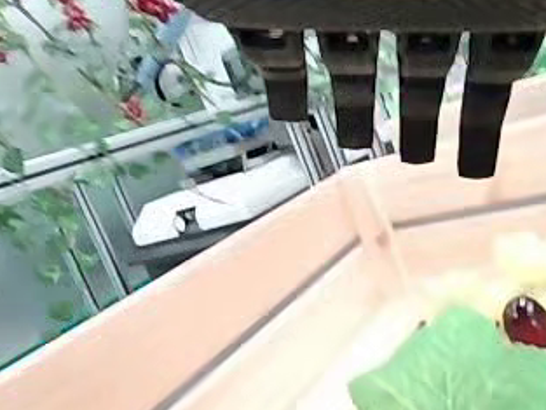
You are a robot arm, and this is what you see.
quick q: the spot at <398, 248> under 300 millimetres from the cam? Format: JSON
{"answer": false}
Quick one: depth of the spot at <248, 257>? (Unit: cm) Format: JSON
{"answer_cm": 40.0}
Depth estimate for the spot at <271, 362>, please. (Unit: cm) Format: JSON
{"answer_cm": 39.0}
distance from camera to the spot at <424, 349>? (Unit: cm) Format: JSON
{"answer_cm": 19.2}
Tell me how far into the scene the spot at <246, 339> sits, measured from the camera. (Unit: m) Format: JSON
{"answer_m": 0.383}
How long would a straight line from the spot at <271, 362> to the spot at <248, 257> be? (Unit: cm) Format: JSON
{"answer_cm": 7.7}
